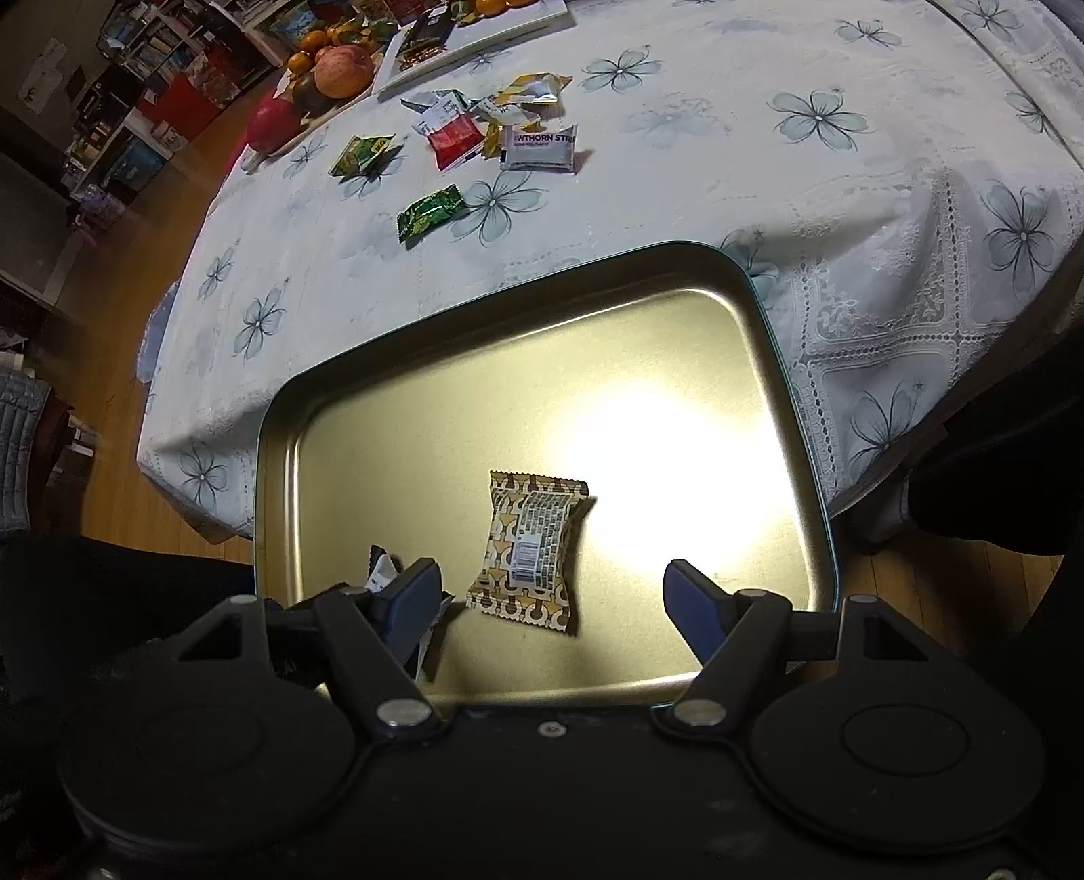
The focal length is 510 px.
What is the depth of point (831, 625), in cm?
8.1
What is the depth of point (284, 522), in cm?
29.6
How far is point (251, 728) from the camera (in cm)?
4.6
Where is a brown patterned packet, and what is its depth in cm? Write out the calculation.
Position in the image: (521, 581)
Opposite edges: (516, 620), (540, 476)
Apparent size = sqrt((540 - 516)^2 + (620 - 476)^2) = 146 px
Actual size ≈ 6.9 cm
Distance from the camera = focal length * actual size / apparent size = 510 * 6.9 / 146 = 24.1 cm
